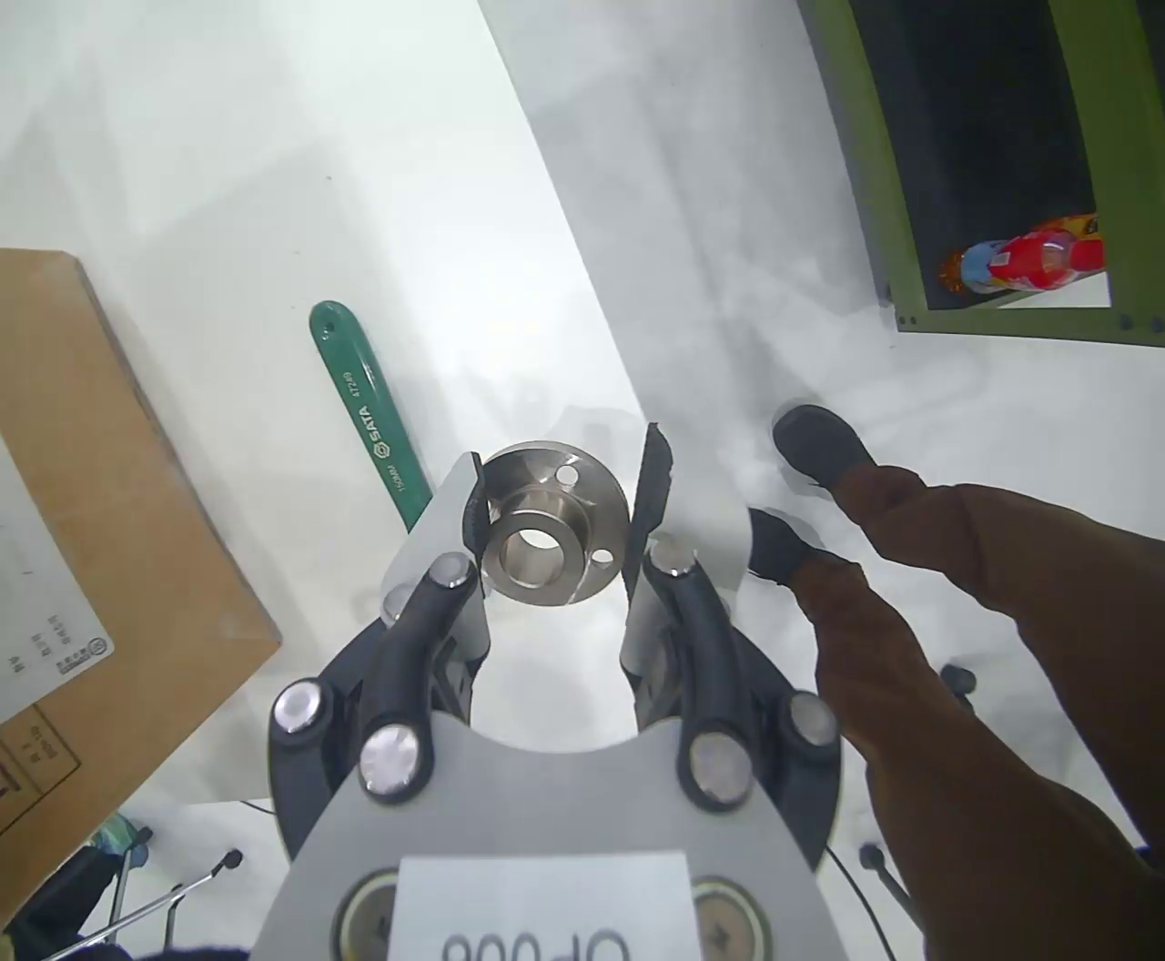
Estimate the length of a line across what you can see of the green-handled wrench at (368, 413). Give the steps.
Real size ≈ 2.1 cm
Opposite edges: (352, 422), (394, 401)
Apparent size = √((394 - 352)² + (422 - 401)²) = 47 px
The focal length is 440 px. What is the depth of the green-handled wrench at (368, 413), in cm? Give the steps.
Distance from the camera = focal length · real size / apparent size = 440 · 2.1 / 47 = 19.7 cm
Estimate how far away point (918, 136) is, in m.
0.513
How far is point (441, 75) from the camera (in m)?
0.154
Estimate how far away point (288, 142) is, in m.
0.170
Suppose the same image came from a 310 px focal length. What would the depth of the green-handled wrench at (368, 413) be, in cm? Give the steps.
Distance from the camera = focal length · real size / apparent size = 310 · 2.1 / 47 = 13.9 cm
